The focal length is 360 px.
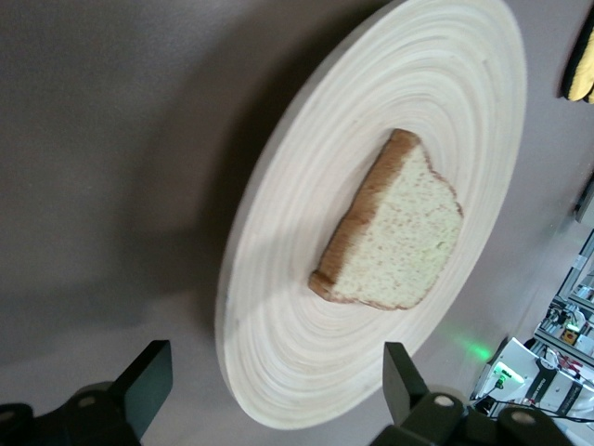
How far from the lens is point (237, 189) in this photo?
7.28 inches

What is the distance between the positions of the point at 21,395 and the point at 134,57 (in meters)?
0.145

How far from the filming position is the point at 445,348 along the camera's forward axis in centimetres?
61.8

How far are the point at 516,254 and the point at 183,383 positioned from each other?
0.692 m

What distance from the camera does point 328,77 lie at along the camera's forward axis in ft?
0.475

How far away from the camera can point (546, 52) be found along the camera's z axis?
0.387 m

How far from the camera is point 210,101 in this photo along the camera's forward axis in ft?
0.510

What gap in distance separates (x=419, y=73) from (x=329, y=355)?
20.6 cm

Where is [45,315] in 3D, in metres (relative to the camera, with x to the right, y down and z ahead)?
(-0.103, 0.036, 0.143)

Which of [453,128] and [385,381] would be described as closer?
[385,381]

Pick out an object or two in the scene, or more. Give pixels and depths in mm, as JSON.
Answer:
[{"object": "bread", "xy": [399, 233], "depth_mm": 258}, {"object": "plate", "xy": [445, 94], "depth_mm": 244}]

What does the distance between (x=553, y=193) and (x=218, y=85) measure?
0.767 m

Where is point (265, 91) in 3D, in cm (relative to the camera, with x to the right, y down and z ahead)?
(-1.6, -6.5, 17.4)

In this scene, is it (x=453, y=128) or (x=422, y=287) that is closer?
(x=453, y=128)

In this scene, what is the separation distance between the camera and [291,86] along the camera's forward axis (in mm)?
183

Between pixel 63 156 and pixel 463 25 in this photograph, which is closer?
pixel 63 156

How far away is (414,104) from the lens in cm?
22.9

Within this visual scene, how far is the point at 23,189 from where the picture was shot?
122 mm
